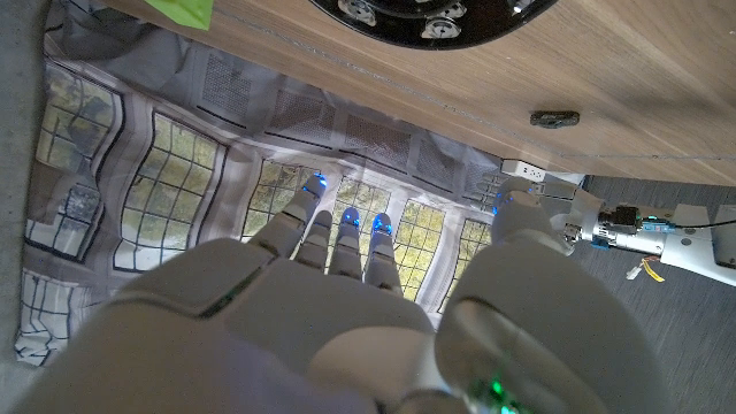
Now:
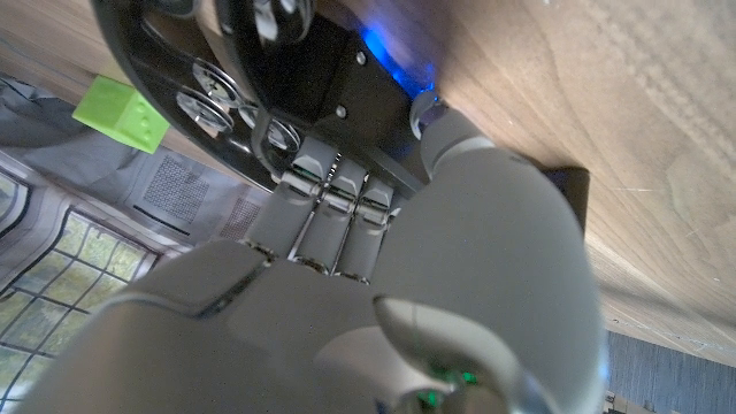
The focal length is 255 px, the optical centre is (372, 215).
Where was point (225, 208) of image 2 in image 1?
[270, 101]
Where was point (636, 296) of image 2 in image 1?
[667, 100]
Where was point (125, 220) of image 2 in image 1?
[195, 118]
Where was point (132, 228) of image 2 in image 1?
[201, 125]
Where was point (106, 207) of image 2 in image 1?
[178, 108]
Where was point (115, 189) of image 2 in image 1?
[179, 91]
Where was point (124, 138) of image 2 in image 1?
[183, 14]
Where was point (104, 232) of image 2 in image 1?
[183, 129]
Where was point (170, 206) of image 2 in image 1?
[225, 103]
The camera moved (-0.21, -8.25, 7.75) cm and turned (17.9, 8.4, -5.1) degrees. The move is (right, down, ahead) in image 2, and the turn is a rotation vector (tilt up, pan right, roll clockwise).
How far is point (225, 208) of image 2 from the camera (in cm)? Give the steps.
Same point in image 1: (270, 101)
Lens distortion: small, but non-square pixels can throw off triangulation
Depth ≈ 65.4 cm
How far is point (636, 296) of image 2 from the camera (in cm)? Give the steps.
Same point in image 1: (667, 100)
Lens distortion: small, but non-square pixels can throw off triangulation
Depth ≈ 31.7 cm
